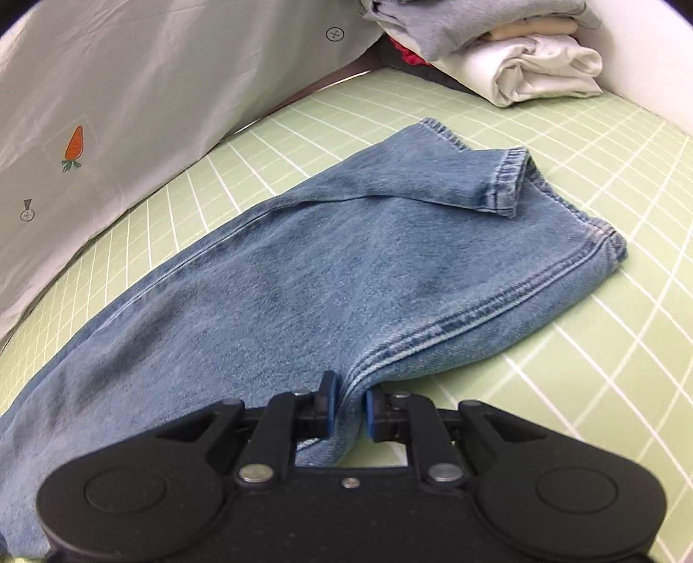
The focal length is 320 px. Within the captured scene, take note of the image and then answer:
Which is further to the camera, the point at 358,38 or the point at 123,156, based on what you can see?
the point at 358,38

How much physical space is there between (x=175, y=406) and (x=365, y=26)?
1.906ft

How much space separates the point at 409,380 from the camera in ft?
0.510

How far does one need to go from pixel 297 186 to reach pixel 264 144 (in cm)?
16.3

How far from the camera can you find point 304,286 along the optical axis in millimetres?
199

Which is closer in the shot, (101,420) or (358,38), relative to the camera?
(101,420)

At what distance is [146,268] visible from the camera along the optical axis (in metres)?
0.301

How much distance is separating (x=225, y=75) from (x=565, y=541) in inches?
20.50

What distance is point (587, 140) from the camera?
25.4 cm

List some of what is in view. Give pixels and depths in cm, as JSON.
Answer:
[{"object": "hems", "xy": [511, 182], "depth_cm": 17.9}]

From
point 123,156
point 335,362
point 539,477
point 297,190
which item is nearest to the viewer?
point 539,477

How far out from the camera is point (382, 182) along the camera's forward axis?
9.31 inches

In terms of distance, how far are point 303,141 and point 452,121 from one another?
0.181m

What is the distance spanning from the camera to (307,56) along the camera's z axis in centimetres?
40.0

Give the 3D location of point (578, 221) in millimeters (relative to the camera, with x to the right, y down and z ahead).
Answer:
(154, -55, 178)

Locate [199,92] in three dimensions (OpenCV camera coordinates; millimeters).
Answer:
(-217, -293, 344)

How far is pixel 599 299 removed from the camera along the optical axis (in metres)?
0.164

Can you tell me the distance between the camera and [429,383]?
157 mm
